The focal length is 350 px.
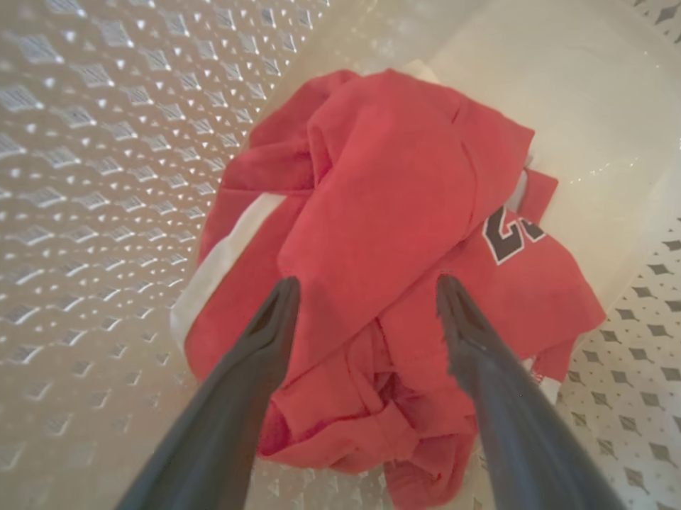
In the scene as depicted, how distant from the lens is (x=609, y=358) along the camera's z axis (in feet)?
0.482

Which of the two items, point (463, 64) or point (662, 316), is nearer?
point (662, 316)

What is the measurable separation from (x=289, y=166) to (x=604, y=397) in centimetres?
16.7

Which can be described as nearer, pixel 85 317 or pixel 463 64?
pixel 85 317

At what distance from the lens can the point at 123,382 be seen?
0.146m

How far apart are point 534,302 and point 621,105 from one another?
4.24 inches

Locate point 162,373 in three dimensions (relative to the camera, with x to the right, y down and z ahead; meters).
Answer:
(-0.078, 0.052, 0.162)

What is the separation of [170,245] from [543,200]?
0.555 feet

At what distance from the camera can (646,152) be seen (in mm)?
148

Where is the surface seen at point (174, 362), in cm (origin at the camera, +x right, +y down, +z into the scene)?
(-7.5, 4.9, 16.7)

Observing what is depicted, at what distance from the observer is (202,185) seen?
5.85 inches

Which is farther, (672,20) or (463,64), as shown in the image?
(463,64)

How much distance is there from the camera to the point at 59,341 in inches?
4.89

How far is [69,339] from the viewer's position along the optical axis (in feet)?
0.417

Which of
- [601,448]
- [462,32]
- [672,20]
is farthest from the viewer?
[462,32]

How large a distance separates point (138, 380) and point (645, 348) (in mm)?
214

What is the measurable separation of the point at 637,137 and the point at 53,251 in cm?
23.8

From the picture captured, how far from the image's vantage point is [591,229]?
0.162m

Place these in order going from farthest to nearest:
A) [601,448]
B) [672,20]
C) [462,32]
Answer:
[462,32] → [601,448] → [672,20]

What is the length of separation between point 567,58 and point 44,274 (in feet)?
0.728

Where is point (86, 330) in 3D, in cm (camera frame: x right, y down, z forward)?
(-9.0, 2.7, 13.2)

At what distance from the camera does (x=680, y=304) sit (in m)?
0.127

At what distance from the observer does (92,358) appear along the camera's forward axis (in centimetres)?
13.6
